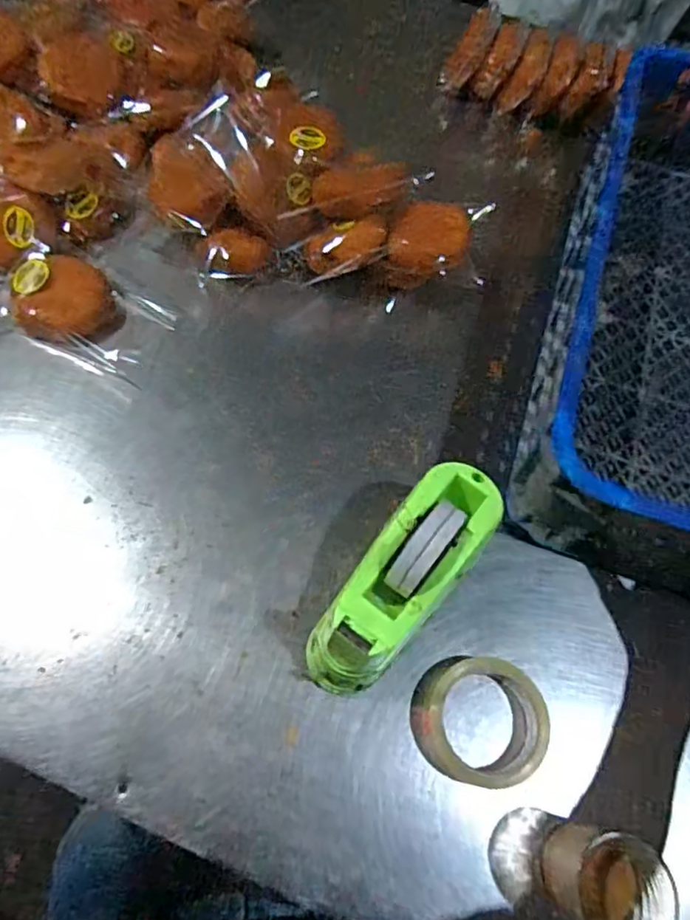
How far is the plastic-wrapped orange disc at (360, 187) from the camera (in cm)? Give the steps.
Edges: (311, 190), (406, 190)
True size ~ 10.4 cm
Size in pixels = 406 - 311 = 95 px
Focal length ~ 590 px
Distance from the camera = focal length * true size / size in pixels = 590 * 10.4 / 95 = 64.6 cm
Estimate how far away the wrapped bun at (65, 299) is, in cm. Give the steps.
Edges: (10, 314), (121, 314)
True size ~ 11.8 cm
Size in pixels = 121 - 10 = 111 px
Distance from the camera = focal length * true size / size in pixels = 590 * 11.8 / 111 = 62.7 cm
